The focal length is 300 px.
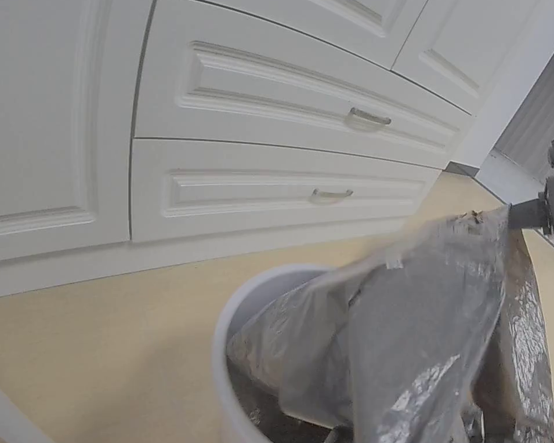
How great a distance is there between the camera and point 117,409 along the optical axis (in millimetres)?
359

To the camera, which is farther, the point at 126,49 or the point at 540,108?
the point at 540,108

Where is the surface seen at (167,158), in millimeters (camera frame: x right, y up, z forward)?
(-162, 92, 451)

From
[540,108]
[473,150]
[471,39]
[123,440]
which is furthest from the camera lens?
[540,108]

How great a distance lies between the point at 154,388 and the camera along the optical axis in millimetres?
397

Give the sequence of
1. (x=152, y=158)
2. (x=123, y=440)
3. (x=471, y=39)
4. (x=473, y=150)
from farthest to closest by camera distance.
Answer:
(x=473, y=150) > (x=471, y=39) > (x=152, y=158) > (x=123, y=440)

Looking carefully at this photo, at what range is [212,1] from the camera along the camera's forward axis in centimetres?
33.7

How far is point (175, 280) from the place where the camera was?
0.571m

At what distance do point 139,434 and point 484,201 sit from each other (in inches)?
85.14

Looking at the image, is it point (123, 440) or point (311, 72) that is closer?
point (123, 440)

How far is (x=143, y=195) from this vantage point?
469mm

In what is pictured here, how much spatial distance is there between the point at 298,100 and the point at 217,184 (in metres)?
0.190

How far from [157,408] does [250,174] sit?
39.2 cm

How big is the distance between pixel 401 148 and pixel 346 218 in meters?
0.223

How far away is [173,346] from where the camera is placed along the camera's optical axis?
1.515 ft

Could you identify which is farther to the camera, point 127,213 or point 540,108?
point 540,108

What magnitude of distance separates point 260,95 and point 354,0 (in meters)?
0.201

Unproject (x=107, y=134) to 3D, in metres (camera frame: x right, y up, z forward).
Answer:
(-0.225, 0.115, 0.387)

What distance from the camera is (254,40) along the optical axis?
0.391m

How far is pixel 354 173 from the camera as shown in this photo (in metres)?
0.656

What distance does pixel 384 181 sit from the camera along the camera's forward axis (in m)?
0.727

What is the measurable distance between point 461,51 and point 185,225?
66.4cm

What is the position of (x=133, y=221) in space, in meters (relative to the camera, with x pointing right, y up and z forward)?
(-0.232, 0.003, 0.487)
